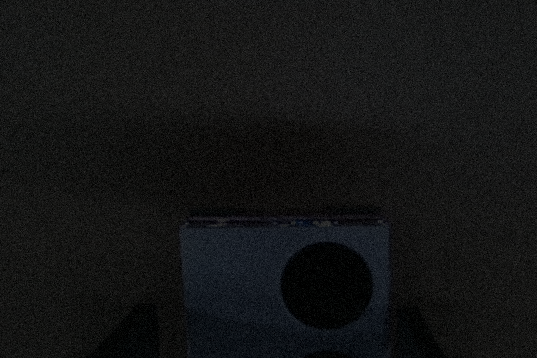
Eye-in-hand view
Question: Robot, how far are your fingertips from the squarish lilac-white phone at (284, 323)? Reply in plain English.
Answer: The fingertips are 0.022 m from the squarish lilac-white phone at (284, 323).

